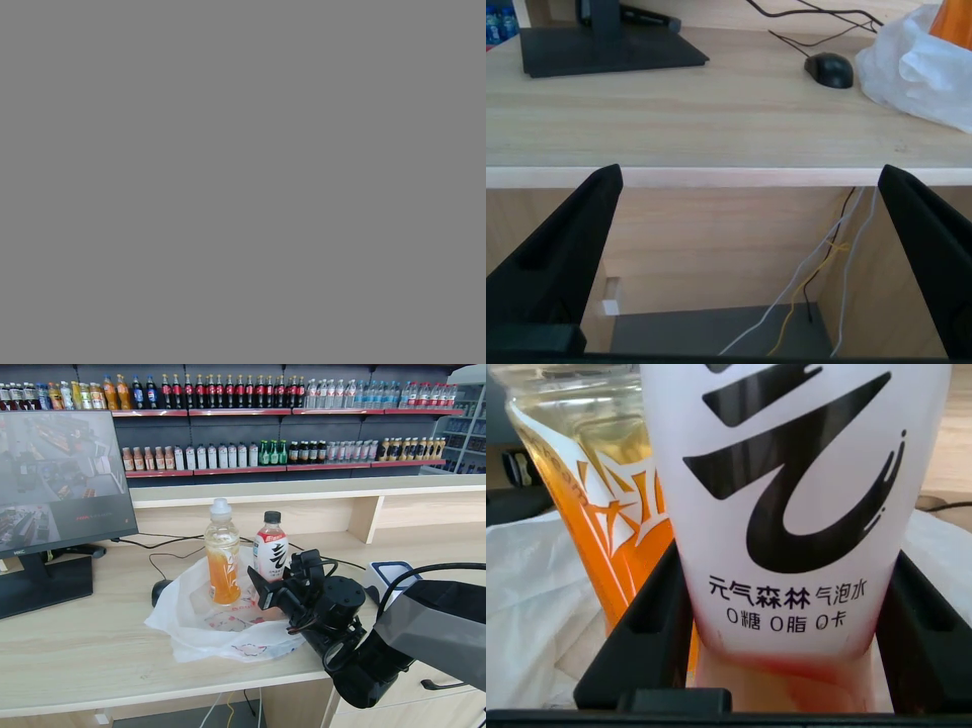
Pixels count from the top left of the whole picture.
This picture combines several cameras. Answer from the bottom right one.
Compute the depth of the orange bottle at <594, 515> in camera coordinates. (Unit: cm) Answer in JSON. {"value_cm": 13.3}
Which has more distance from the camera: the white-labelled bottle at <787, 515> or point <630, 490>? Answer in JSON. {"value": "point <630, 490>"}
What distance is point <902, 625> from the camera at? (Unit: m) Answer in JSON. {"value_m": 0.079}
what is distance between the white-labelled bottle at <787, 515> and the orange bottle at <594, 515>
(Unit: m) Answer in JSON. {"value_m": 0.095}
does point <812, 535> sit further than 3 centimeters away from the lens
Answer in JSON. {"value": true}
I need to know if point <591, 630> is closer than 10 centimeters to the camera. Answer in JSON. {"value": false}
